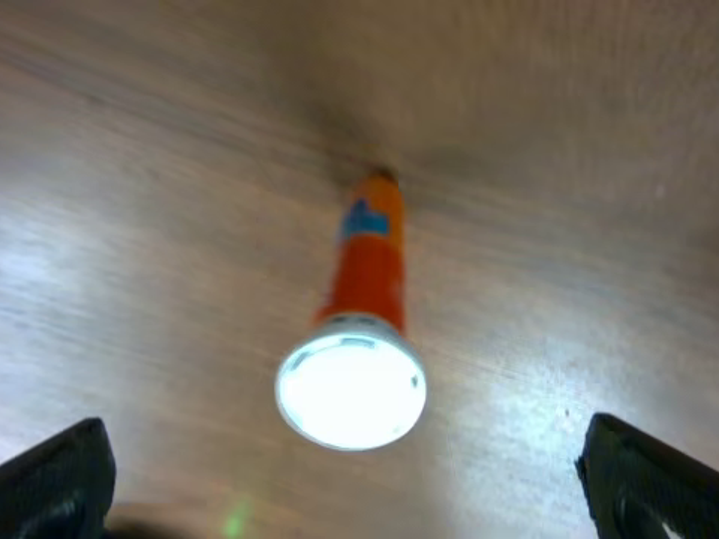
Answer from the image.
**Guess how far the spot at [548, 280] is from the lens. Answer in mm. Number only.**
248

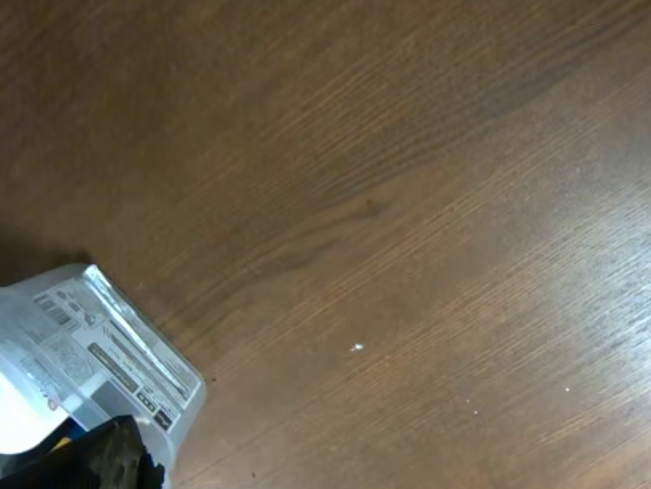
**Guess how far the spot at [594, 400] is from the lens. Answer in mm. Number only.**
306

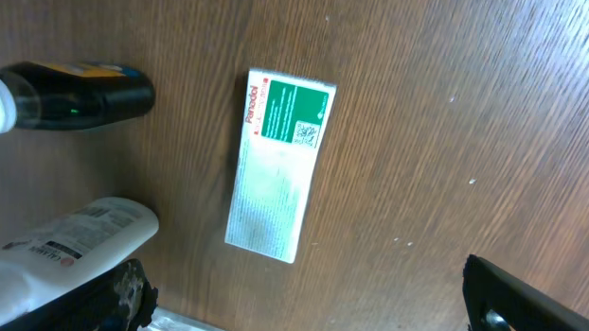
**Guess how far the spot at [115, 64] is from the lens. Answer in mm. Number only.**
213

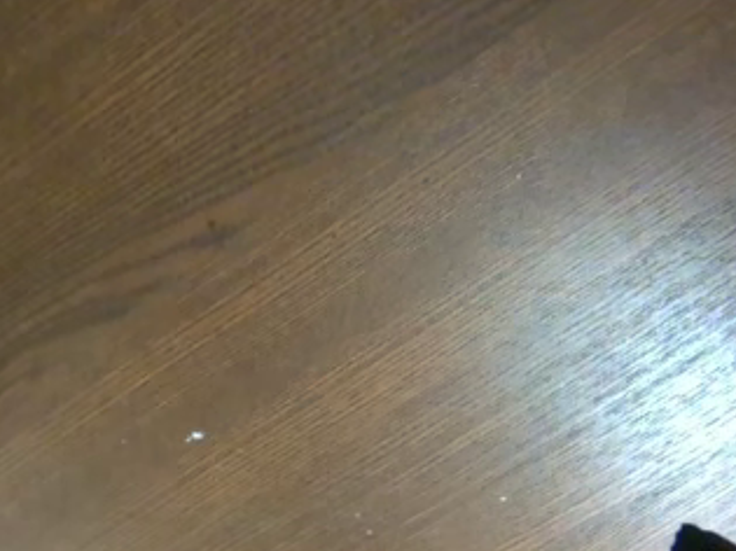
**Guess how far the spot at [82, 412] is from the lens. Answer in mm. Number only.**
295

